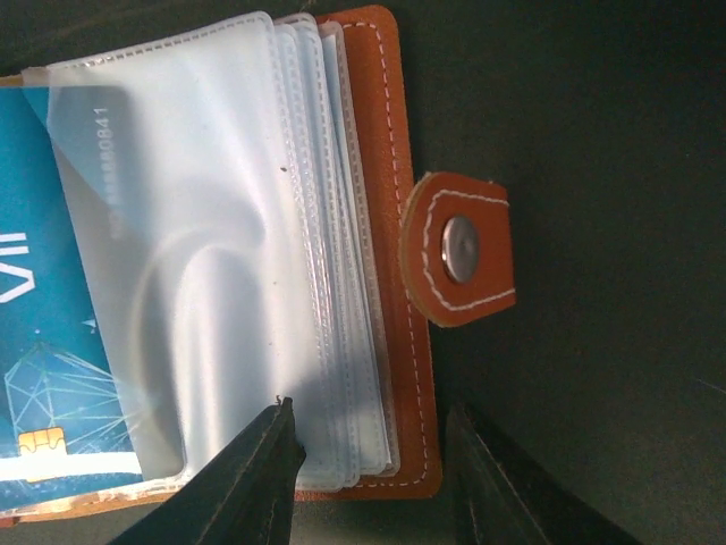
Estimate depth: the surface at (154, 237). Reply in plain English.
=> About 9.1 cm.
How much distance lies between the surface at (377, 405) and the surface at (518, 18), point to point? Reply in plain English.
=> Estimated: 8.5 cm.
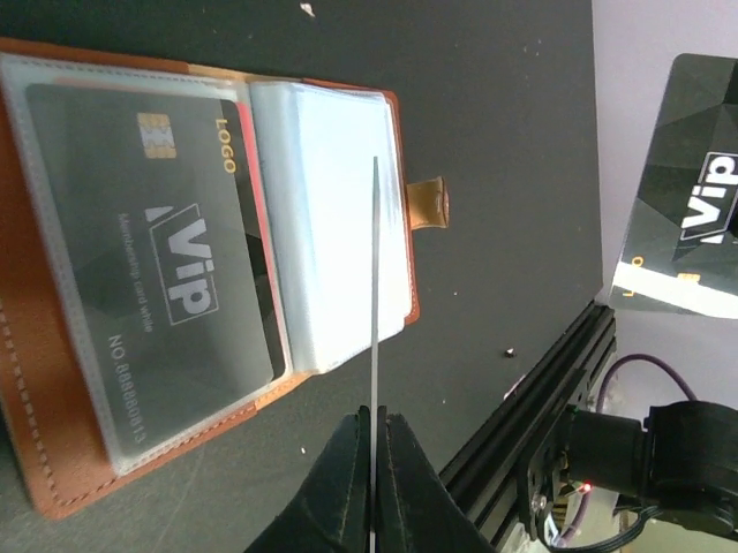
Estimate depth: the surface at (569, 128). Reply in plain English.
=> About 45.5 cm.
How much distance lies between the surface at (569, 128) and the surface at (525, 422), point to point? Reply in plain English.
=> Estimated: 29.2 cm.
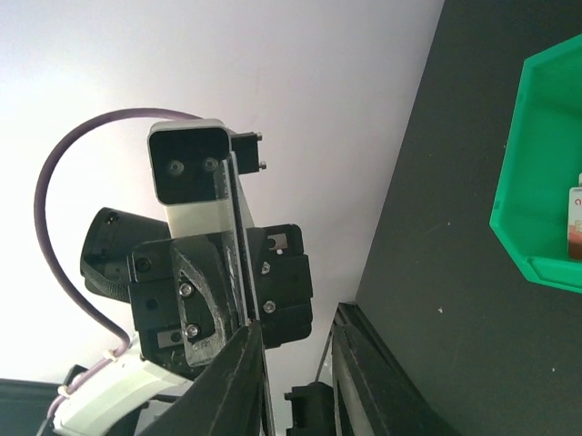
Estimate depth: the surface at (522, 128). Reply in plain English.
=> About 28.4 cm.
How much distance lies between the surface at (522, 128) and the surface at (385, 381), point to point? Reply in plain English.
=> Estimated: 29.9 cm.
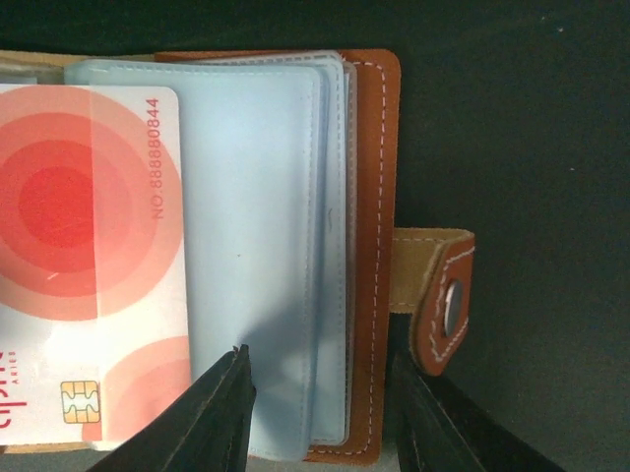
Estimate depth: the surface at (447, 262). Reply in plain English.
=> About 8.0 cm.
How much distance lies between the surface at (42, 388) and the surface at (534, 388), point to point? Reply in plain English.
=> Estimated: 12.3 cm.
